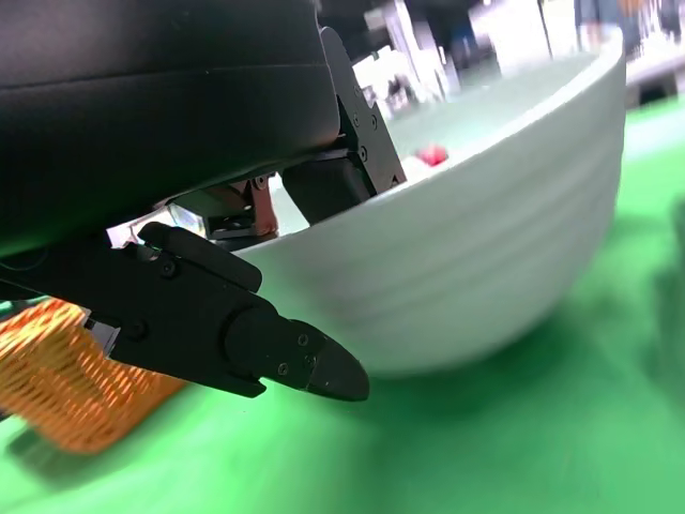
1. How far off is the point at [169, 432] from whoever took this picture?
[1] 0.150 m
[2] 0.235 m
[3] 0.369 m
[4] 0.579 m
2
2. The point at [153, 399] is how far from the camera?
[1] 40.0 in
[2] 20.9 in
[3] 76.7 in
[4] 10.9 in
4
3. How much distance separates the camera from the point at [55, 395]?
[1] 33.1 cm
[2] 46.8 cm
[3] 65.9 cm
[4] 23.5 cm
4
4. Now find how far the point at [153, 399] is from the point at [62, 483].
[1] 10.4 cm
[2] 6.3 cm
2
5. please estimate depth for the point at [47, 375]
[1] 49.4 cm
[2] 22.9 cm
2
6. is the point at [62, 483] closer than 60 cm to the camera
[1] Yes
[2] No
1
